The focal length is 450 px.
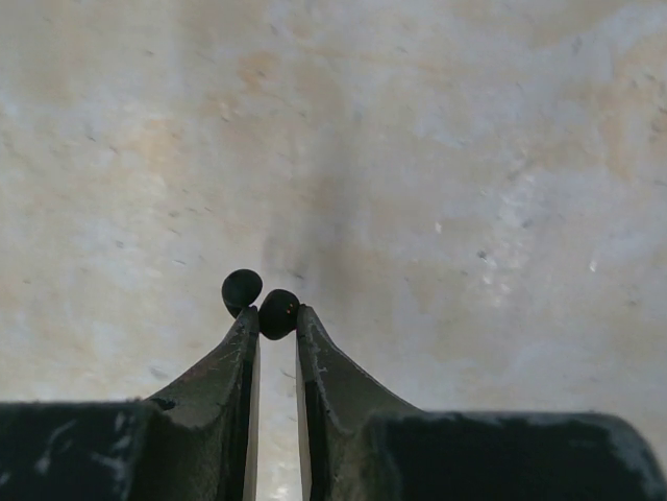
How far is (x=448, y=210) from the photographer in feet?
0.538

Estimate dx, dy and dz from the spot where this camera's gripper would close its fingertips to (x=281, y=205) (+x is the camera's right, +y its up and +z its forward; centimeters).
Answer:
(-0.2, 3.9, 2.2)

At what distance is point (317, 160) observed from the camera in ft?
0.541

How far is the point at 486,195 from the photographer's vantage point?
0.161 m

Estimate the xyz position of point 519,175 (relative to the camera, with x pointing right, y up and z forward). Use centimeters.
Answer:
(6.3, 2.5, 15.9)

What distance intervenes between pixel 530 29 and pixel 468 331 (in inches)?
4.09

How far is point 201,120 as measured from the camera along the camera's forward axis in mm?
166

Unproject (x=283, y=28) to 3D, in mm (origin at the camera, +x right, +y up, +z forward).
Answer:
(-17, 77, 156)

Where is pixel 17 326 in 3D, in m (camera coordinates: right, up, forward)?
(-0.149, -0.036, 0.198)

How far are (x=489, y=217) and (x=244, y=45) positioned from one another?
4.17 inches

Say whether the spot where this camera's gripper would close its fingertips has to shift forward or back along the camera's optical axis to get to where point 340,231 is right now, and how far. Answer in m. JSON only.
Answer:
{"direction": "forward", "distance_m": 0.022}

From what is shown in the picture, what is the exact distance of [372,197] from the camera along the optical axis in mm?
166

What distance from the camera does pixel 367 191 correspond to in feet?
0.543

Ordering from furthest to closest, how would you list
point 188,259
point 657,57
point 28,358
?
point 28,358, point 188,259, point 657,57

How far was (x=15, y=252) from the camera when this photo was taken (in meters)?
0.189

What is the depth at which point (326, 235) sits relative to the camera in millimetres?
171

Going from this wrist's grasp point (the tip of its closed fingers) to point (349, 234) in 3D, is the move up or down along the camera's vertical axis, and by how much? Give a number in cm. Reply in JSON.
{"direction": "up", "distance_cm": 2.7}

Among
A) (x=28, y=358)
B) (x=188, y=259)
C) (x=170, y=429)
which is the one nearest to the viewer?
(x=170, y=429)

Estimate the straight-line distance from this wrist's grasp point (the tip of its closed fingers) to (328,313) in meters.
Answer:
0.034

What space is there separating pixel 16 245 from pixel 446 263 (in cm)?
18.3

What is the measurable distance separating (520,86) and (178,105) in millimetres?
120

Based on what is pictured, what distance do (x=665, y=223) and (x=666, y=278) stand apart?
0.019m

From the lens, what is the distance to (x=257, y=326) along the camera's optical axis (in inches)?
4.73

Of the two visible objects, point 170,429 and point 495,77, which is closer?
point 170,429

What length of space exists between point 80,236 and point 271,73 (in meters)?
0.106

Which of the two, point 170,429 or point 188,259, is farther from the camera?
point 188,259
